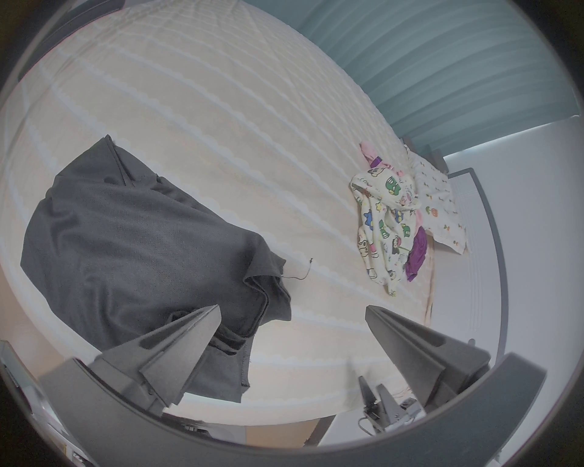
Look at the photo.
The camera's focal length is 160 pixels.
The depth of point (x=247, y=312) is 160 mm.
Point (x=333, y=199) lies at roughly 307 mm from the camera.
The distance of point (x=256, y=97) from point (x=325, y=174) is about 210 mm.
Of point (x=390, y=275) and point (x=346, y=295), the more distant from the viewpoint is point (x=390, y=275).
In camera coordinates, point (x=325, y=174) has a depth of 309 mm.
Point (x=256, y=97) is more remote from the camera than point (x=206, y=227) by 88 mm.
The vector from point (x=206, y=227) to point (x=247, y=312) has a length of 102 mm.
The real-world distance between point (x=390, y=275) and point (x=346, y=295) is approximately 156 mm.
